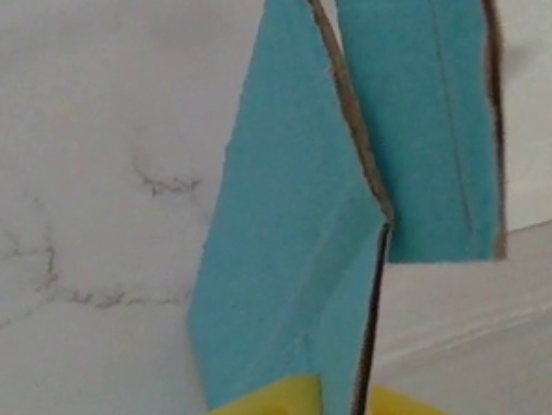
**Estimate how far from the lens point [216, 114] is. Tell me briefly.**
About 20.8 cm from the camera.

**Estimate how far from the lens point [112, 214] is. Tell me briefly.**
About 19.1 cm from the camera.

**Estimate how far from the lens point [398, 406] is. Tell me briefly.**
About 8.3 cm from the camera.

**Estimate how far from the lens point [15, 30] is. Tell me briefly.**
About 20.4 cm from the camera.

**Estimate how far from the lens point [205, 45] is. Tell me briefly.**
About 21.6 cm from the camera.

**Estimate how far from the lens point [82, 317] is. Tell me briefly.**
About 18.0 cm from the camera.

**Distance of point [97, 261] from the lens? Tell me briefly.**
Estimated at 18.6 cm.

